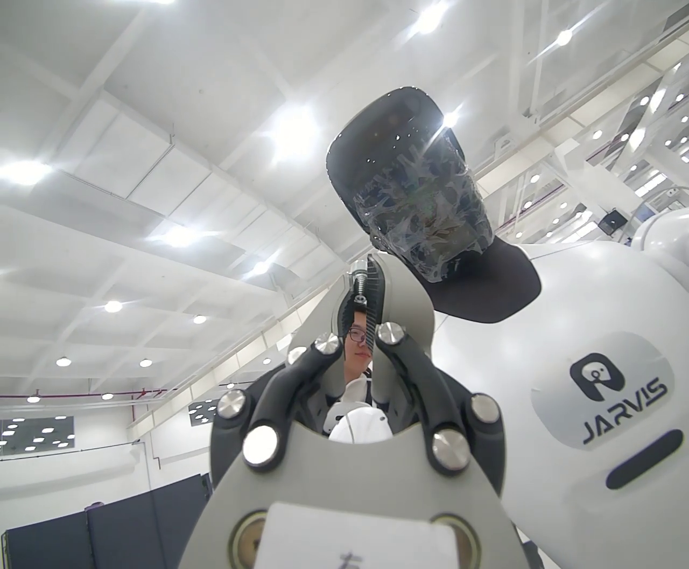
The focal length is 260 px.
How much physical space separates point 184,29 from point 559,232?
5.959m

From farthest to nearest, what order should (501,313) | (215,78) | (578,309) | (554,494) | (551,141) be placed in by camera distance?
(551,141) → (215,78) → (501,313) → (578,309) → (554,494)

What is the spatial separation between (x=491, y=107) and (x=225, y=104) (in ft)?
10.967

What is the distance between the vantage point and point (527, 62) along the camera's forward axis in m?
2.969

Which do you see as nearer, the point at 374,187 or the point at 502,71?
the point at 374,187

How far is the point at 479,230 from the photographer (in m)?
0.306

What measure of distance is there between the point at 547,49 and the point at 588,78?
3.441 ft

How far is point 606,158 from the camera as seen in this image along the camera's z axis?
393.4 cm

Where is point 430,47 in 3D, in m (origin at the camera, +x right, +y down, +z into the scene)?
(0.782, -2.367, 2.609)

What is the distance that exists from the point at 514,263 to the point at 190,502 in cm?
445.1

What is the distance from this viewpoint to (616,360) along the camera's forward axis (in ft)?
0.626

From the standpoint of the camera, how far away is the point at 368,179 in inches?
11.73

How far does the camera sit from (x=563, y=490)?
18.9 centimetres

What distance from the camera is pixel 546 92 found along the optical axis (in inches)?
132.77

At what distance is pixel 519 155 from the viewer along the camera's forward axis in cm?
378.1

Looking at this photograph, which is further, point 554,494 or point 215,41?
point 215,41

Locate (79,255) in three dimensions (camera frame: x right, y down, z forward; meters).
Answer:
(-3.205, -0.194, 2.700)

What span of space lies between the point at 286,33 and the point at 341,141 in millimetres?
2767

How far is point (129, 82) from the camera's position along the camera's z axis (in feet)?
6.544

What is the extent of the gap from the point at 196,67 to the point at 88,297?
3249 mm

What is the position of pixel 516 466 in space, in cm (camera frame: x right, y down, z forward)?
(13.4, 16.2, 20.6)

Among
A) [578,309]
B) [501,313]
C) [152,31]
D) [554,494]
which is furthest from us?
[152,31]

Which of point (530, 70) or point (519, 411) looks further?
point (530, 70)
